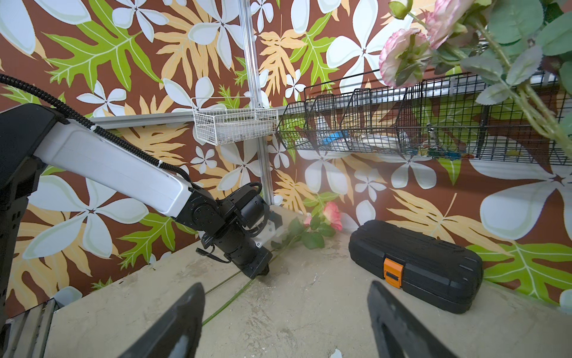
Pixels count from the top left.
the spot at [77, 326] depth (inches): 17.5
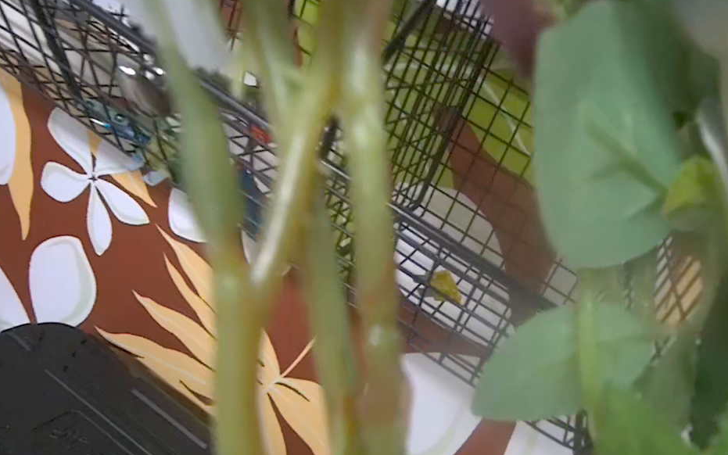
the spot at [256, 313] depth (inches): 2.6
